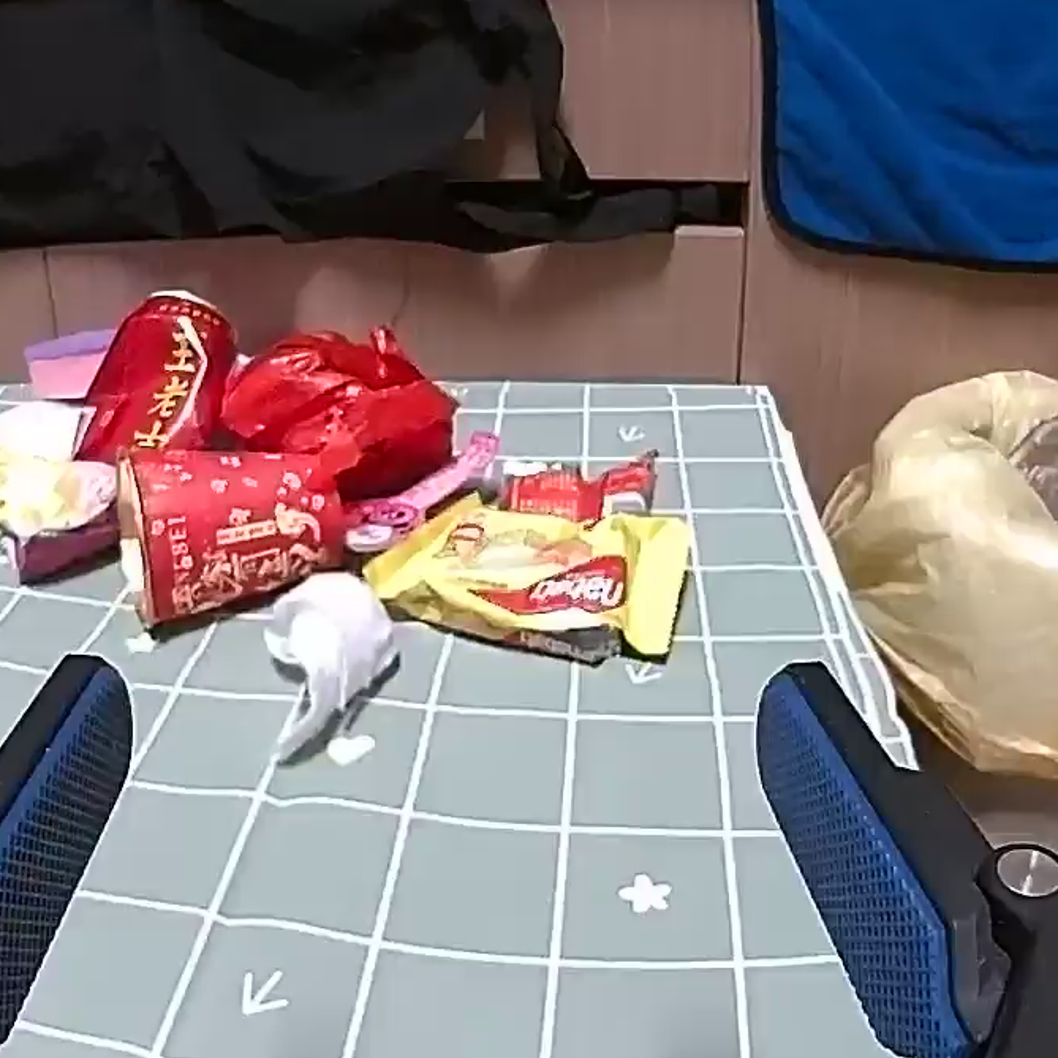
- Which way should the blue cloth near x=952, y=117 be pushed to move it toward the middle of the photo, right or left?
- Left.
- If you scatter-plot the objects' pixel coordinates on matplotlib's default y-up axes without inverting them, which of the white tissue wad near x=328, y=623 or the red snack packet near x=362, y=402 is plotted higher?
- The white tissue wad.
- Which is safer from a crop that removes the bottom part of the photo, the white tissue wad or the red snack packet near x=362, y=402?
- The red snack packet.
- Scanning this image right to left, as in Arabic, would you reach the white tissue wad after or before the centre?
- After.
